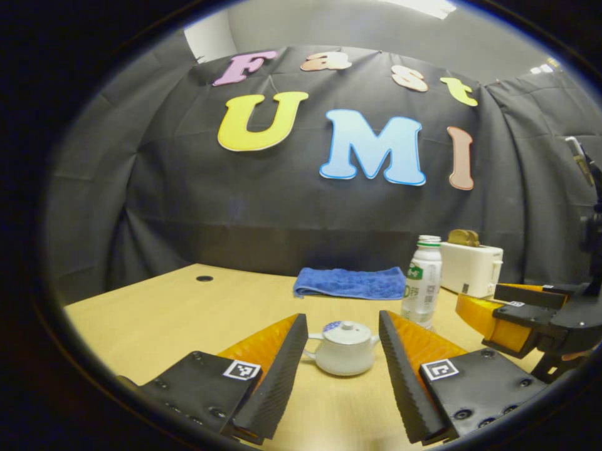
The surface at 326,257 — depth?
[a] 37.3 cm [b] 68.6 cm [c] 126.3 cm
b
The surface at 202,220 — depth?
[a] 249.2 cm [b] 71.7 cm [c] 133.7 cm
b
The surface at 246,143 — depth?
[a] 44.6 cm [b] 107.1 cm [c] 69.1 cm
c
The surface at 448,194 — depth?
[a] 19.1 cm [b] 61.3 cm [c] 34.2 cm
b
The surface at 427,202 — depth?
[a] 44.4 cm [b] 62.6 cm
b
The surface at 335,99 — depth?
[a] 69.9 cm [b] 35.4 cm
a
